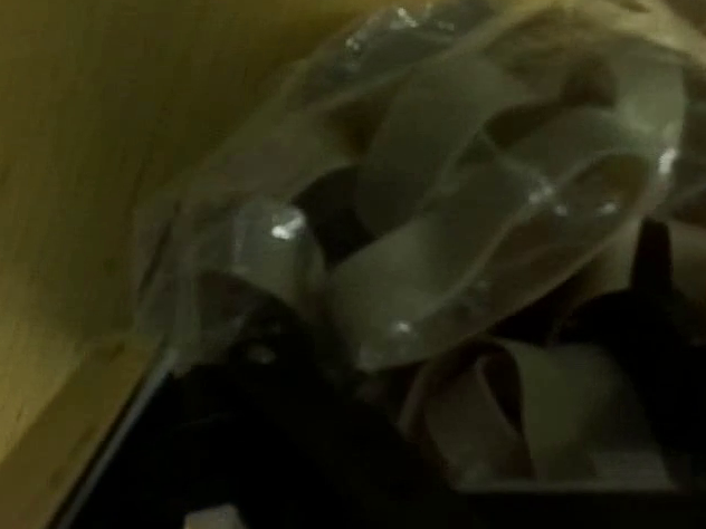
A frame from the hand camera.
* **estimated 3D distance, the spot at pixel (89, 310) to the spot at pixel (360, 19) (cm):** 14
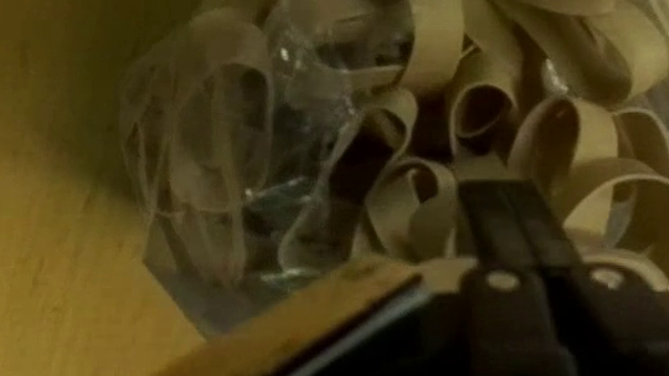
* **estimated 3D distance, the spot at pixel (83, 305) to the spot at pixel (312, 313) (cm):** 34
